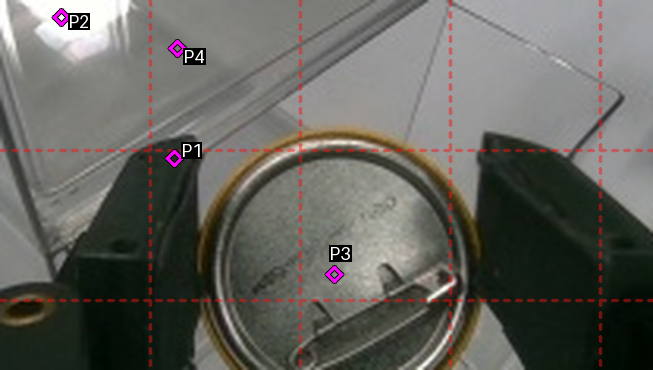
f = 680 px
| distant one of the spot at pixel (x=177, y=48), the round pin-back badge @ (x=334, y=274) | the spot at pixel (x=177, y=48) |
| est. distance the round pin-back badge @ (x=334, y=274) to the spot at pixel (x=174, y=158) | 2.9 centimetres |
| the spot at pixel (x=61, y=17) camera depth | 10.1 centimetres |
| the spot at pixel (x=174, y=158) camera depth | 9.4 centimetres |
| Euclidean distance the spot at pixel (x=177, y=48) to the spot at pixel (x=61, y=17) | 3.4 centimetres |
